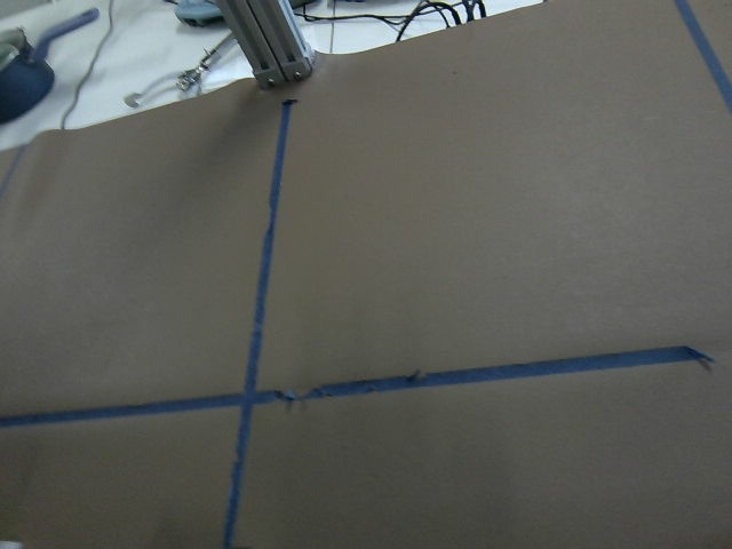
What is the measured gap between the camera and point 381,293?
0.424 meters

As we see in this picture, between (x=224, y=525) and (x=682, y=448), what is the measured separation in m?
0.294

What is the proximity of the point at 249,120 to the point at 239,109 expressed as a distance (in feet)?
0.100

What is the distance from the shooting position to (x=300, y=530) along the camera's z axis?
34.6 cm

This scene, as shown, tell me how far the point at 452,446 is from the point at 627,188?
23.9 centimetres

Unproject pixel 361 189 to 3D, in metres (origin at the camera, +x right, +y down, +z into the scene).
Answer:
(-0.005, -0.078, 0.491)

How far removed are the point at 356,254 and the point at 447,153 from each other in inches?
5.04

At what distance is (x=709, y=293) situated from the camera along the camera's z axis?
34.8cm

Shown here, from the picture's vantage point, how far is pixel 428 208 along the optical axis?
1.494 ft

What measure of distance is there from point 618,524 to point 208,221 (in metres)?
0.426

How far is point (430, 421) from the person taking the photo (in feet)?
1.173

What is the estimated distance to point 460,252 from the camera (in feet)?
1.387

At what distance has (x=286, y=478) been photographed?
1.202ft

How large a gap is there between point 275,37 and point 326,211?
0.209 meters

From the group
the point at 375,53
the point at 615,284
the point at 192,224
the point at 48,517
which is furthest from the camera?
the point at 375,53

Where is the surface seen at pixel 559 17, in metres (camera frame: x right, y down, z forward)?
(0.195, -0.259, 0.536)

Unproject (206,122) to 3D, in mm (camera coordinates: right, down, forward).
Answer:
(-189, -176, 621)

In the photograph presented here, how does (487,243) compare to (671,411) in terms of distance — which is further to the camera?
(487,243)

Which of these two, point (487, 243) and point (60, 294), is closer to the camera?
point (487, 243)

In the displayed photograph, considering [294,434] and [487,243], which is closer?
[294,434]

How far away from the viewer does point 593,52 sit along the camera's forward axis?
49.7 cm

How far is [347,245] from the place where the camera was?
46.0 centimetres

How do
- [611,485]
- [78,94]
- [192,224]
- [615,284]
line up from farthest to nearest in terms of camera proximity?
[78,94] > [192,224] > [615,284] > [611,485]
